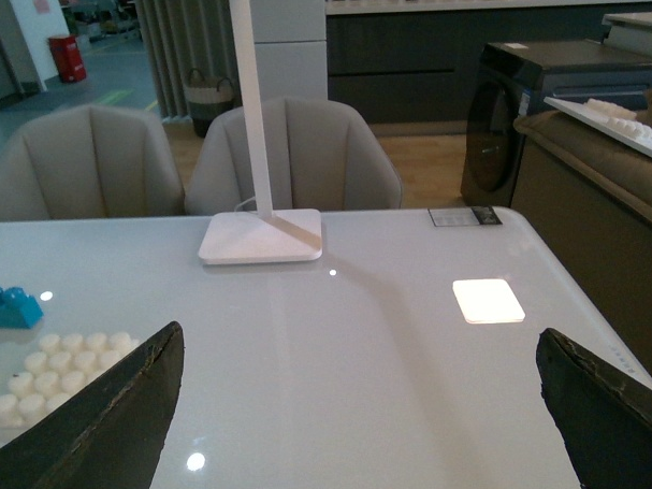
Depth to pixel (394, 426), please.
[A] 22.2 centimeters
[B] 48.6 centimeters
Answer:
[B] 48.6 centimeters
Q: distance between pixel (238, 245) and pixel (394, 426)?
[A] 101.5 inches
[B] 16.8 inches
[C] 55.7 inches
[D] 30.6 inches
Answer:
[B] 16.8 inches
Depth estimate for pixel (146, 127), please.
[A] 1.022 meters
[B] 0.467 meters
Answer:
[A] 1.022 meters
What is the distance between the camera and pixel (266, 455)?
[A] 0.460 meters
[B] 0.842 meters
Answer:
[A] 0.460 meters
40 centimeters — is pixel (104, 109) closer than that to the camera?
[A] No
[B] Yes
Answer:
[A] No
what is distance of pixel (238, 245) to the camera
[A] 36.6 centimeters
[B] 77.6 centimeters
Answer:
[B] 77.6 centimeters
